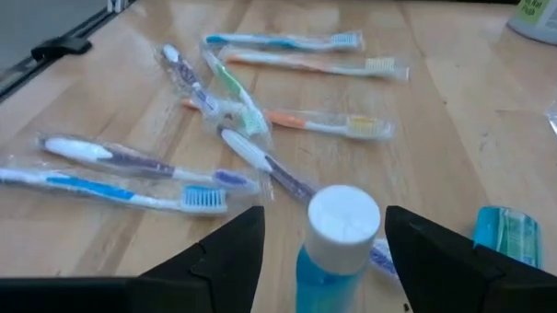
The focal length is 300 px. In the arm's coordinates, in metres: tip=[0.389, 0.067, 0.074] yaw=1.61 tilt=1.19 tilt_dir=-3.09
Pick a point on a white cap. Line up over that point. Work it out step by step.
White cap: pixel (341, 240)
Going straight down, the gripper lands at: (324, 216)
Gap right in the picture ≈ 0.003 m
Gap up in the picture ≈ -0.020 m
Picture right, in the arm's axes = (cos(yaw), sin(yaw)) = (cos(1.61), sin(1.61)) = (-0.039, 0.999)
Picture up, in the arm's axes = (-sin(yaw), cos(yaw)) = (-0.999, -0.039)
Move = gap right × picture right + gap up × picture up = 0.003 × (-0.039, 0.999) + (-0.020) × (-0.999, -0.039) = (0.020, 0.004) m
Target = tip + move = (0.389, 0.067) + (0.020, 0.004) = (0.409, 0.071) m
Distance to move = √(0.020² + 0.004²) = 0.02040 m
Lined up already (within 0.02 m)? 0.02040 ≥ 0.02, so no
